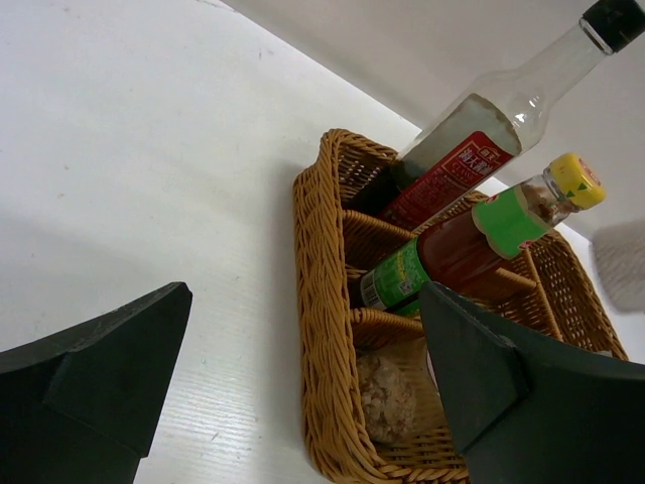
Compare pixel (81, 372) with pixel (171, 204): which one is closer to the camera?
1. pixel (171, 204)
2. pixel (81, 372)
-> 2.
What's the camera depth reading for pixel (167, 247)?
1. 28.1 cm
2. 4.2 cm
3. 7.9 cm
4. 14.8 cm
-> 1.
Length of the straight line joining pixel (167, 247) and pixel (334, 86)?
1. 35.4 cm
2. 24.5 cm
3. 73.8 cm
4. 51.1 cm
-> 1.
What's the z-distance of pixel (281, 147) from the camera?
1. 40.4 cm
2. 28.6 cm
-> 1.
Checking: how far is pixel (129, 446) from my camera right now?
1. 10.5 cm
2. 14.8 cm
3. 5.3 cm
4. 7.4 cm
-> 1.
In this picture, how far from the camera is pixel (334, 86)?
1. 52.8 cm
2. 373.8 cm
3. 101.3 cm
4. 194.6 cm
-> 1.
